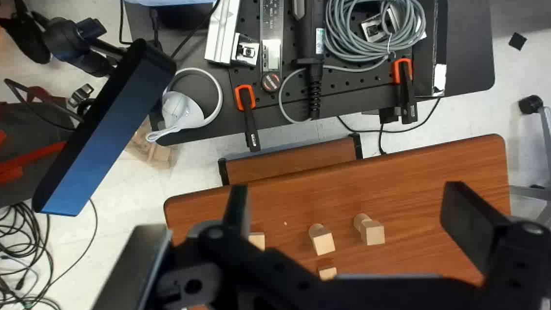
**Tell me the distance between the spot at 62,125 and the cube at 374,234. [m] Round it.**
1.11

**Need depth of the cube at 374,234 from the camera. [m] Round it.**
0.56

**camera to the spot at 116,183 distance pls
[m] Round it.**
1.35

**How much further away from here is the spot at 62,125 than the spot at 236,120 (m)? Round it.**
0.61

**Does the camera see the spot at 134,275 from a shorter distance than the spot at 151,189? True or false?**
true

